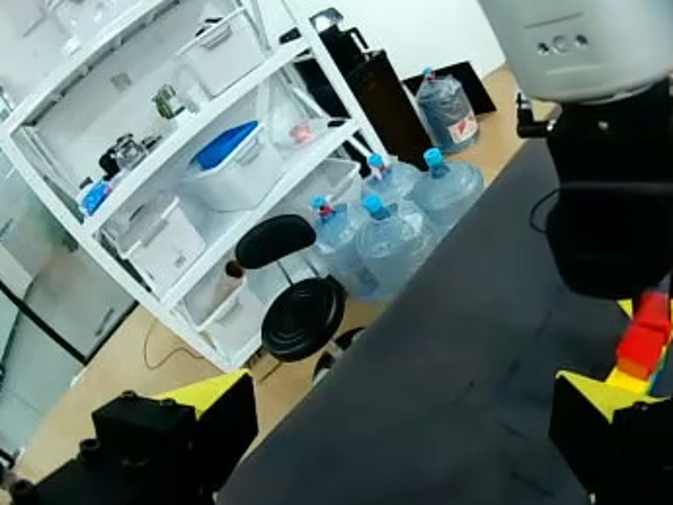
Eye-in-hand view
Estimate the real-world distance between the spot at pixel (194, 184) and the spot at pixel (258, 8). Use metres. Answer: Roughly 0.797 metres in a straight line.
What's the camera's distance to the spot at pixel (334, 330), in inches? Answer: It's about 48.2 inches away.
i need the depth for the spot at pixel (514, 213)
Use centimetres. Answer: I'd estimate 56.2 centimetres.
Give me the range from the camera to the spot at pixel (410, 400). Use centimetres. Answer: The spot at pixel (410, 400) sits about 45.0 centimetres away.
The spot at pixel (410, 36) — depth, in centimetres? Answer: About 214.4 centimetres.
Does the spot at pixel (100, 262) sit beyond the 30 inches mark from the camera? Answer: yes
